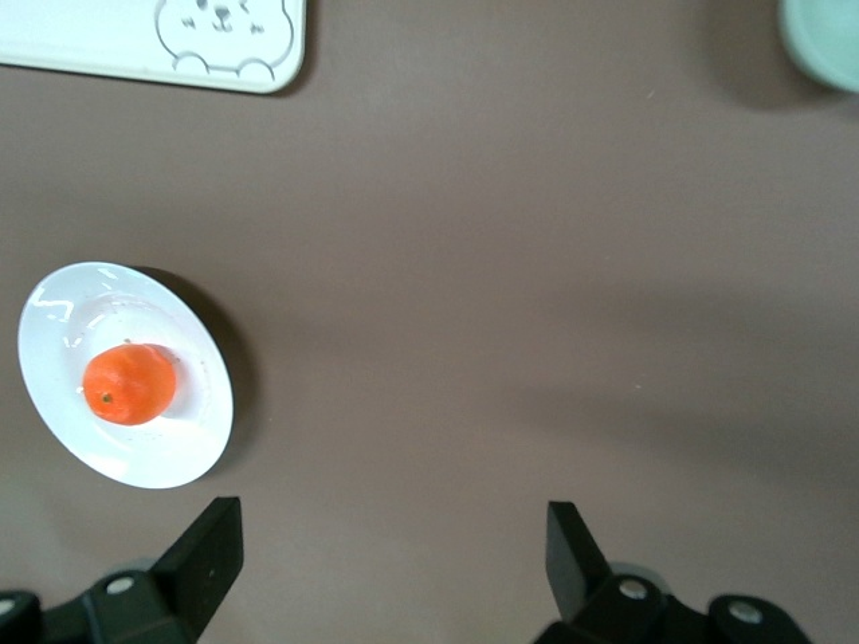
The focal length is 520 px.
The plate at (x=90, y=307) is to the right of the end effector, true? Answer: No.
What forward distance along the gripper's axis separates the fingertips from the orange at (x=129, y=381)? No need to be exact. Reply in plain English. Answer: Counting only the direction the gripper points, the orange at (x=129, y=381) is ahead of the jaw tips by 28 centimeters.
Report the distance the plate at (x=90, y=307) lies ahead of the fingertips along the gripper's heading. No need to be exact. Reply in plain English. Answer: The axial distance from the jaws to the plate at (x=90, y=307) is 33 centimeters.
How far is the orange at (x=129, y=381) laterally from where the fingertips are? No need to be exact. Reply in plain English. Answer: With respect to the gripper tips, the lateral displacement of the orange at (x=129, y=381) is 25 centimeters left.
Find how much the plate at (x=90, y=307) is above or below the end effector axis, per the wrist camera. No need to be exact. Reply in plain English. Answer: In the wrist view, the vertical jog that puts the tool tip in line with the plate at (x=90, y=307) is 4 centimeters up.
